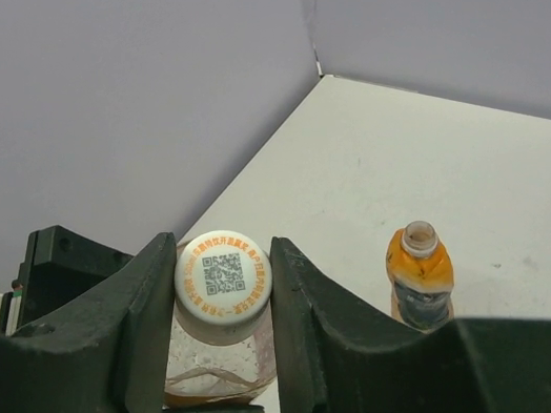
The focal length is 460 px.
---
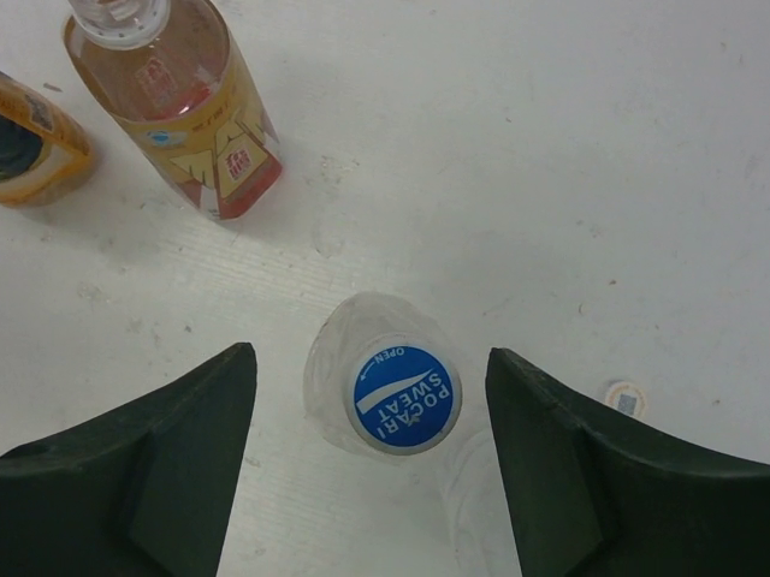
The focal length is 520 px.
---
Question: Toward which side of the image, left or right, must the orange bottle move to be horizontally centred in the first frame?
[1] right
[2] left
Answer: [2]

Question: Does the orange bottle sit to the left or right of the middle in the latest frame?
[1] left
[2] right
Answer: [1]

